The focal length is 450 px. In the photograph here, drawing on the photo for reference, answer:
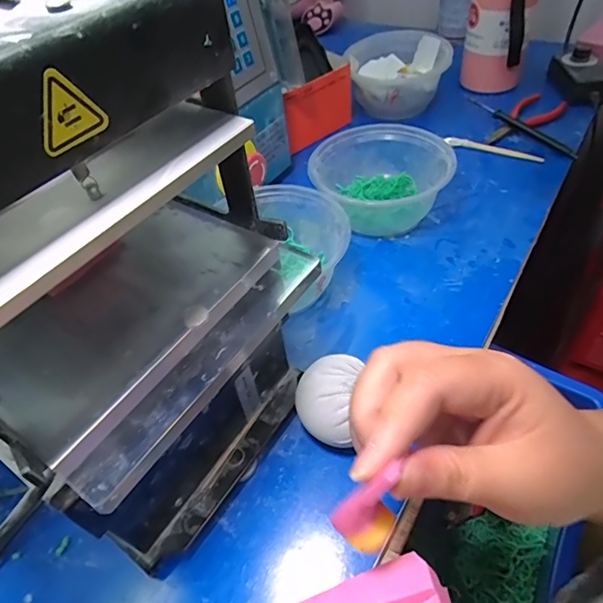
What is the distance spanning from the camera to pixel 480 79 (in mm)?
612

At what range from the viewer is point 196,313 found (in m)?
0.20

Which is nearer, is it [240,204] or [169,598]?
[240,204]

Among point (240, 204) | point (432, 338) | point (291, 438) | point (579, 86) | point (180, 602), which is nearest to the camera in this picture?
point (240, 204)

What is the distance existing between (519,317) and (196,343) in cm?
98.4

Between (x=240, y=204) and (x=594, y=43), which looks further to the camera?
(x=594, y=43)

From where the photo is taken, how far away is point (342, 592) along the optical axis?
181 millimetres

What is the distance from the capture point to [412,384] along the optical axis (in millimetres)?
164

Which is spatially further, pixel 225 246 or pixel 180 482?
pixel 180 482

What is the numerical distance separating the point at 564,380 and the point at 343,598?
0.30 meters

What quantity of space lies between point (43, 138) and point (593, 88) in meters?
0.64

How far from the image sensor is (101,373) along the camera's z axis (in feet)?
0.60

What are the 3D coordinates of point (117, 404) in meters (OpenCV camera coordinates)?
(-0.070, 0.040, 0.172)

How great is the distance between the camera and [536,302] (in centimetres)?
98.7

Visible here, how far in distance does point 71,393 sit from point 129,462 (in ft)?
0.13

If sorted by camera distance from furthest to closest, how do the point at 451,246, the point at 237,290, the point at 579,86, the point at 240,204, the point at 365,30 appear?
the point at 365,30 > the point at 579,86 > the point at 451,246 > the point at 240,204 > the point at 237,290

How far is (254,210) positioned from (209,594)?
8.65 inches

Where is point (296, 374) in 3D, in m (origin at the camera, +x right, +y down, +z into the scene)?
(-0.004, 0.055, 0.337)

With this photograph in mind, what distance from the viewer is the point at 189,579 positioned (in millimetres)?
266

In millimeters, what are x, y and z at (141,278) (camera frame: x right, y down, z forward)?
(-78, -11, 219)

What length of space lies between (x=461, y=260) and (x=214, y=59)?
1.024 ft

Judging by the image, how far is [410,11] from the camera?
766 millimetres

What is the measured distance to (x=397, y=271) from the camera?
0.41 m
